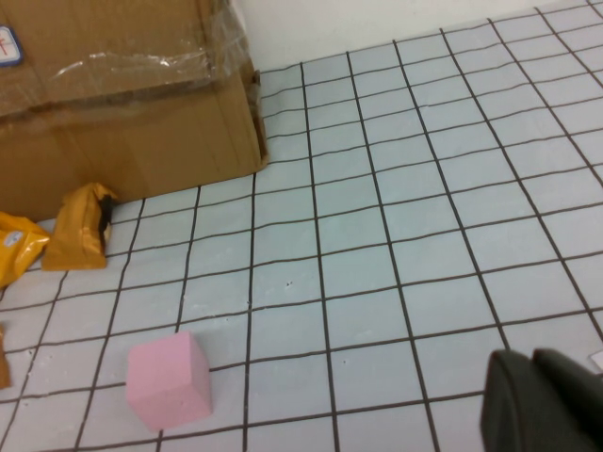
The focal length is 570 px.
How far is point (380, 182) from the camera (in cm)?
47.3
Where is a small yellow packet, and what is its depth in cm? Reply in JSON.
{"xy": [82, 228], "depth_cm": 43.2}
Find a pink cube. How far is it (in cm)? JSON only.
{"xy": [168, 391], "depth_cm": 31.7}
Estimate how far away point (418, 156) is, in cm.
48.9
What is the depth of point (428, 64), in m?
0.59
